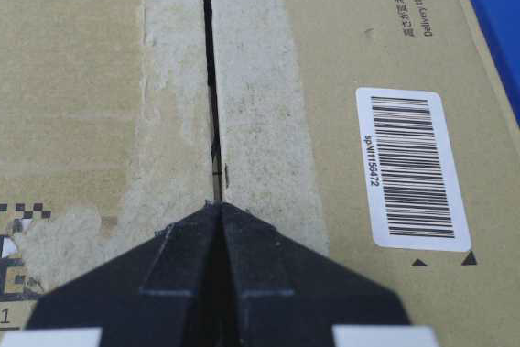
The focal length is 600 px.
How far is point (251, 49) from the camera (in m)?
0.209
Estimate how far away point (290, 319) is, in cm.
8.8
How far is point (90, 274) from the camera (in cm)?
10.8
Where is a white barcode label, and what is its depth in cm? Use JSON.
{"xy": [417, 212], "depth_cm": 18.2}
